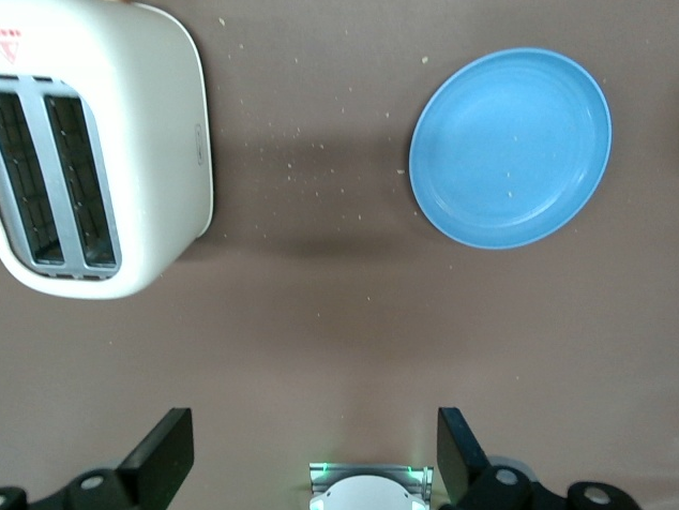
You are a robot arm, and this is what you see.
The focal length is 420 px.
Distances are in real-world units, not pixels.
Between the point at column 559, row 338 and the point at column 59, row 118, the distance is 57.6 centimetres.
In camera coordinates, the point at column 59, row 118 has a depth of 29.0 centimetres.
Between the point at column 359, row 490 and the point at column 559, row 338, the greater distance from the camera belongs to the point at column 359, row 490.
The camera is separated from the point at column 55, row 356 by 57.6 centimetres.
